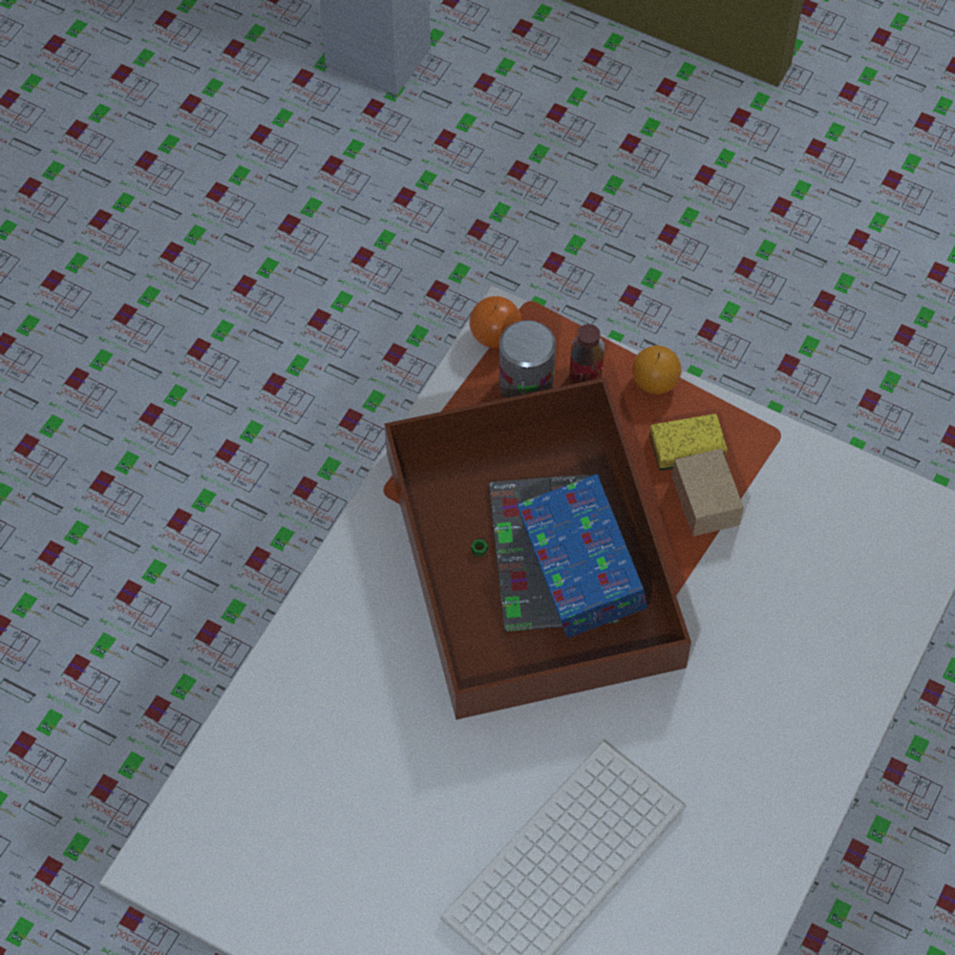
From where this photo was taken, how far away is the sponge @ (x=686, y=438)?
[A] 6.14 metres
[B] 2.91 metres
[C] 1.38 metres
B
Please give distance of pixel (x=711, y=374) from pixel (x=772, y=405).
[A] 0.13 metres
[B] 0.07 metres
A
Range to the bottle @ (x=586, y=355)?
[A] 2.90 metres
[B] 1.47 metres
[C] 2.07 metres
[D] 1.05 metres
A
